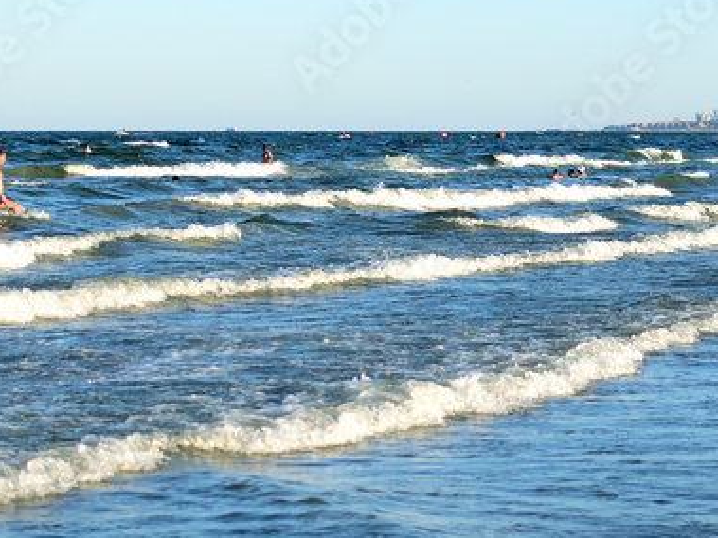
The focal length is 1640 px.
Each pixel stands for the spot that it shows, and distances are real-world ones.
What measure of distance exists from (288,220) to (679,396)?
24005 millimetres

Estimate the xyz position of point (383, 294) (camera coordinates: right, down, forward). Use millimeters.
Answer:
(315, 324, 20671)

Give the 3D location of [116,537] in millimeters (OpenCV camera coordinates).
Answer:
(-1076, 1196, 7378)

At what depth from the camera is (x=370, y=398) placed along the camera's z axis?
11.0 m

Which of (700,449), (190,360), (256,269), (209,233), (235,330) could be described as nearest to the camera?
(700,449)

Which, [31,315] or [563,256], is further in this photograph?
[563,256]

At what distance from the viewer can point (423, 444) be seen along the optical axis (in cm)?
984

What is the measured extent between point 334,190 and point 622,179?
18.0 m

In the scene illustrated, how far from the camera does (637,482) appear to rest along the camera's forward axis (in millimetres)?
8460

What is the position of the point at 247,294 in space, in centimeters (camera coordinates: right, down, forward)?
(-138, 33, 2064)

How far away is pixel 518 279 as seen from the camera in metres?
23.0

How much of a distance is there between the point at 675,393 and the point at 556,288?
30.5 ft

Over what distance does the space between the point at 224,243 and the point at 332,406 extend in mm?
19087

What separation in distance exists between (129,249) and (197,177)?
3286 centimetres

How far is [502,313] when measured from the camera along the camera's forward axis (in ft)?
58.4

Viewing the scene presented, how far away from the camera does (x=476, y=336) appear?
15.3 m

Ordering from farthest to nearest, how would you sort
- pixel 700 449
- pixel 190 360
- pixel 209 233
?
pixel 209 233 → pixel 190 360 → pixel 700 449

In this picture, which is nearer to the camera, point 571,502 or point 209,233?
point 571,502

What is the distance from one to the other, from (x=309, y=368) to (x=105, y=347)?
2.77 metres

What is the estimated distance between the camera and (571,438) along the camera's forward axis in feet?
32.6

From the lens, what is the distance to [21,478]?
27.8 ft

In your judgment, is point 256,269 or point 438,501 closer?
point 438,501

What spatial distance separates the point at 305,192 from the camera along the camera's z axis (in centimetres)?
4623
